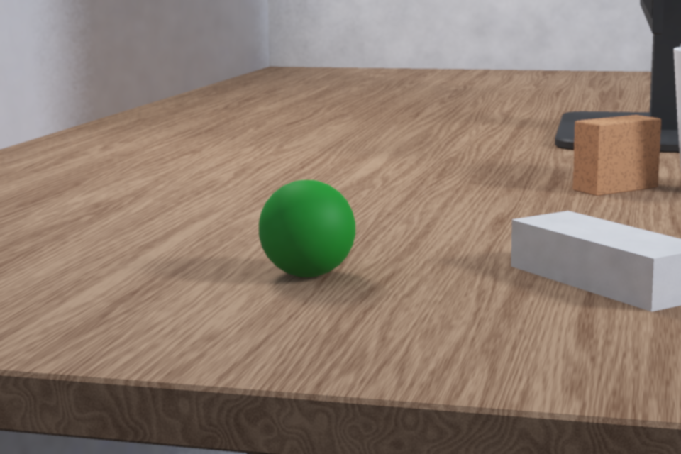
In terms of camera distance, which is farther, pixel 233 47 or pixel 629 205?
pixel 233 47

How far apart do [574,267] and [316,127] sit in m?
0.673

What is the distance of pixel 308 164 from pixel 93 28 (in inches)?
16.52

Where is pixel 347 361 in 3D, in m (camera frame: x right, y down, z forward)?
(0.003, 0.062, 0.579)

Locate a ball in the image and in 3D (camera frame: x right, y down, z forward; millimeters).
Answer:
[306,228], at (-19, 1, 697)

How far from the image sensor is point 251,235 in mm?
835

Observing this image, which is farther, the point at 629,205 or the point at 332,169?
the point at 332,169

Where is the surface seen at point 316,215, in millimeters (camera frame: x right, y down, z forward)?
(-13, -7, 699)

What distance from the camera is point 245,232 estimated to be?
0.846 m

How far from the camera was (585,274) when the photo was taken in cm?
69.3

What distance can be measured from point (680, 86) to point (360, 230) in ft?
0.951

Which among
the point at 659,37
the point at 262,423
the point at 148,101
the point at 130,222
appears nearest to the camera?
the point at 262,423

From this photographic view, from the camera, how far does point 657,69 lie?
121.7cm

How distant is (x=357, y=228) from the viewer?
855 millimetres

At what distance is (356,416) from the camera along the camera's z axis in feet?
1.745

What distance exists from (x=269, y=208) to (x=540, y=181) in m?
0.369

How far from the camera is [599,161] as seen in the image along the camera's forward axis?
0.951 m

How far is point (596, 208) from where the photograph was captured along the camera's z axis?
2.986ft
